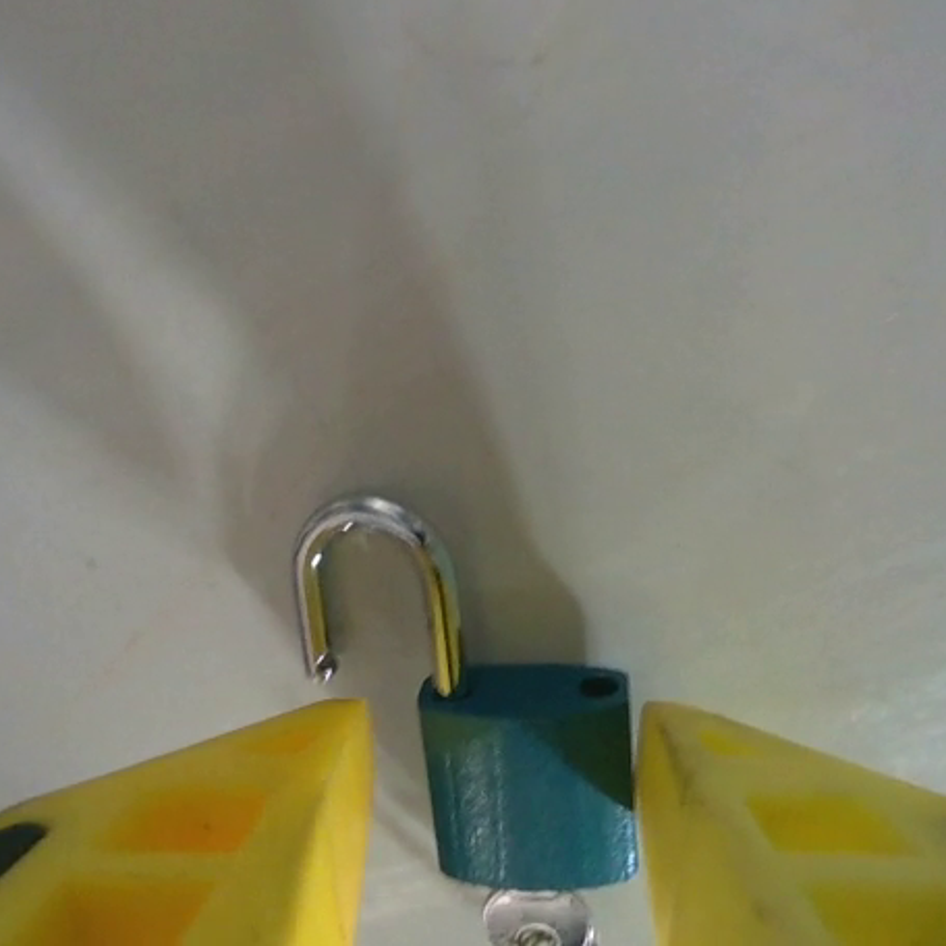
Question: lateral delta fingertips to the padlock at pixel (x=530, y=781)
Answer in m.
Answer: 0.003 metres right

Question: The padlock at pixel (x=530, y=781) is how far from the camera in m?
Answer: 0.091 metres

